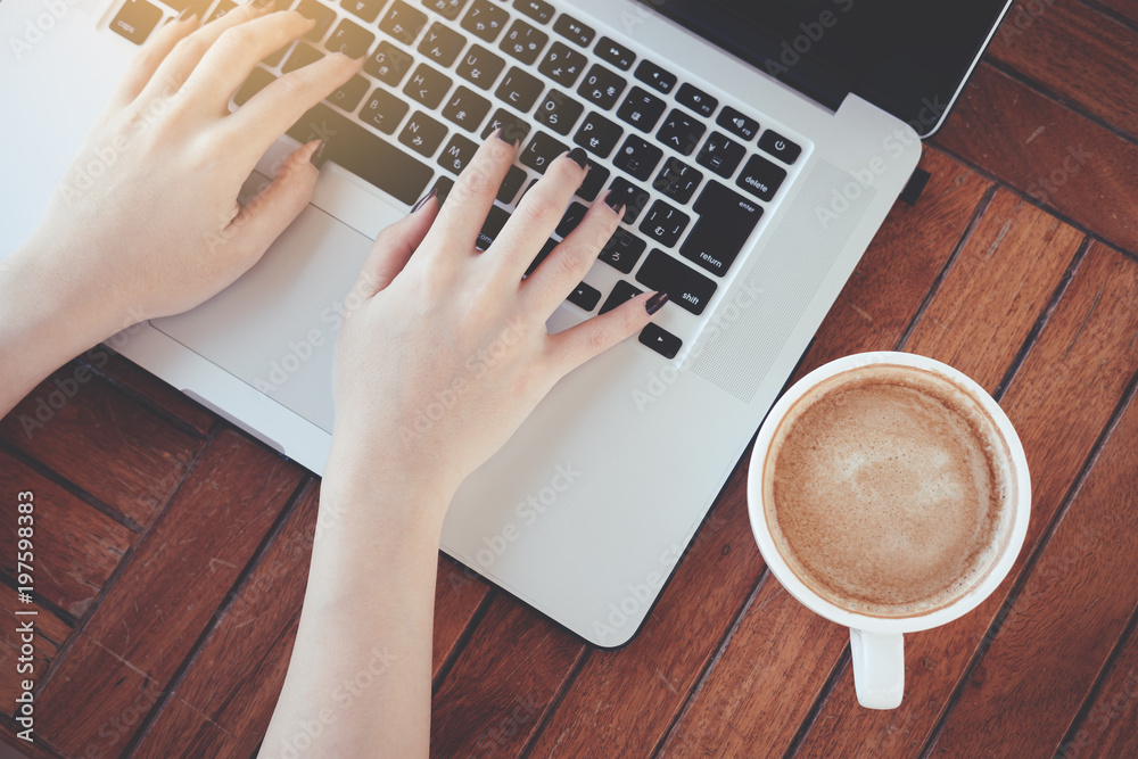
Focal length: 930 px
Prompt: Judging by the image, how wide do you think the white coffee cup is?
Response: approximately 9 centimetres

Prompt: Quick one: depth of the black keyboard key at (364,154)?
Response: approximately 34 centimetres

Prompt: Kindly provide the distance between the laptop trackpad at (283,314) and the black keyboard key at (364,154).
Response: approximately 6 centimetres

